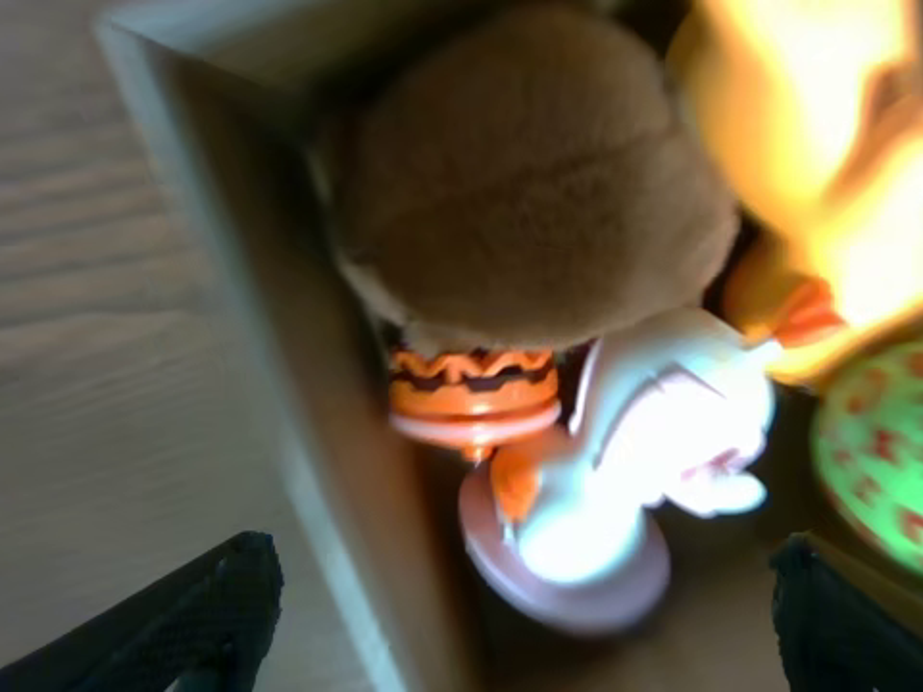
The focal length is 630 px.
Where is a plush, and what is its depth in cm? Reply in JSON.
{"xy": [539, 214], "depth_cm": 13.7}
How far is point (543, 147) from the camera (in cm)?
13.4
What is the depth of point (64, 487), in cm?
22.3
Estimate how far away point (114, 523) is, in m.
0.224
